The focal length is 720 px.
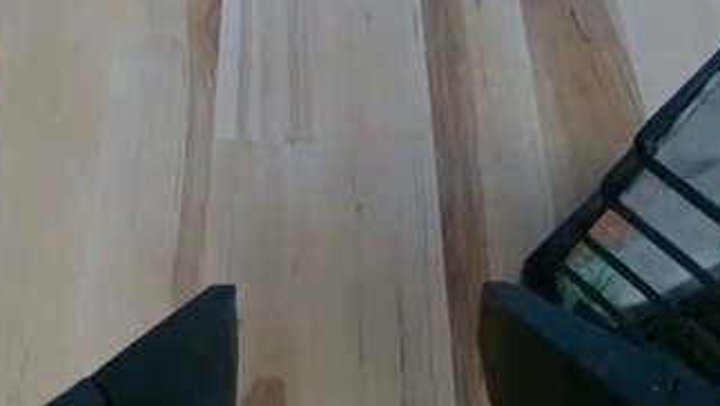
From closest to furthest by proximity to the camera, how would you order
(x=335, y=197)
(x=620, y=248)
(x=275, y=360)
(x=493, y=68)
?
(x=620, y=248) < (x=275, y=360) < (x=335, y=197) < (x=493, y=68)

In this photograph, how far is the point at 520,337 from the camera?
9.1cm

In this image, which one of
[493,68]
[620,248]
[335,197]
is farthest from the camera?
[493,68]

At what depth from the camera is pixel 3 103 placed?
0.277 metres

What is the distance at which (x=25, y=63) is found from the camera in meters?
0.287

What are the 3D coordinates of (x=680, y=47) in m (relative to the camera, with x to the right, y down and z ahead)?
(0.136, -0.066, 0.316)

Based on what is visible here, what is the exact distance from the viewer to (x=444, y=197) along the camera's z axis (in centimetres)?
27.6

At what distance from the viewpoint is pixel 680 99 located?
183mm

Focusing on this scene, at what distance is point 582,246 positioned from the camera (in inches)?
8.95

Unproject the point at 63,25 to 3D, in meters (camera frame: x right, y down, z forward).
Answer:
(-0.127, -0.076, 0.296)

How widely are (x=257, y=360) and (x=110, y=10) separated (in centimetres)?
16.6

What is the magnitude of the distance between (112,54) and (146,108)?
0.103 ft

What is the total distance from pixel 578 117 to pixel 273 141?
0.123 meters

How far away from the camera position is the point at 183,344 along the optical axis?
0.081m

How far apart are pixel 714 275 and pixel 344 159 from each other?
135 millimetres

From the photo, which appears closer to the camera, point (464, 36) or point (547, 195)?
point (547, 195)

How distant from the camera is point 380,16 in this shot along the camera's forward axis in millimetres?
312

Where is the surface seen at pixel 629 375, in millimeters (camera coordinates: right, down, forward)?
(27, 17, 76)

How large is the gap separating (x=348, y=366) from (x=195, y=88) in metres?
0.128

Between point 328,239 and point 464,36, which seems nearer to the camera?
point 328,239

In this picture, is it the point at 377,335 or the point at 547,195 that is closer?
the point at 377,335

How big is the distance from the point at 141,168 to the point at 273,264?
6.5 centimetres

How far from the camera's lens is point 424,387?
9.65 inches
